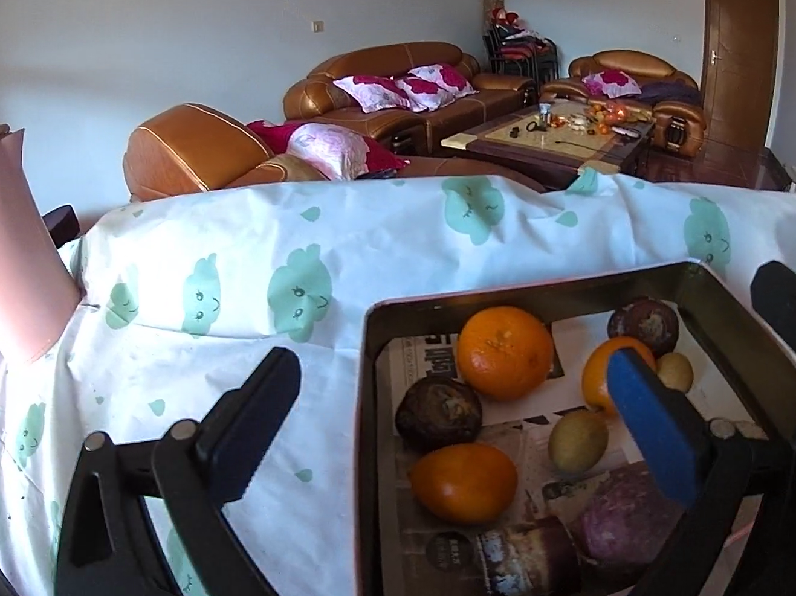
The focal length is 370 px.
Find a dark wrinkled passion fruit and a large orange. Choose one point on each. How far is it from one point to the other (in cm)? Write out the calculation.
Dark wrinkled passion fruit: pixel (438, 413), depth: about 14.7 cm
Large orange: pixel (505, 351), depth: about 16.3 cm
Difference in the image plane: about 3.8 cm
Depth difference = 16.3 - 14.7 = 1.6 cm
Total distance = sqrt(difference in the image plane^2 + depth difference^2) = sqrt(3.8^2 + 1.6^2) = 4.1 cm
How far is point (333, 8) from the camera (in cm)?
233.0
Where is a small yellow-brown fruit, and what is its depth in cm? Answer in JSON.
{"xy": [675, 369], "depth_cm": 15.3}
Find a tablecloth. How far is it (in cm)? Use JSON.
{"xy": [233, 267], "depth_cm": 23.0}
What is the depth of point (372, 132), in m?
1.87
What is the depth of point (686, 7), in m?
2.70
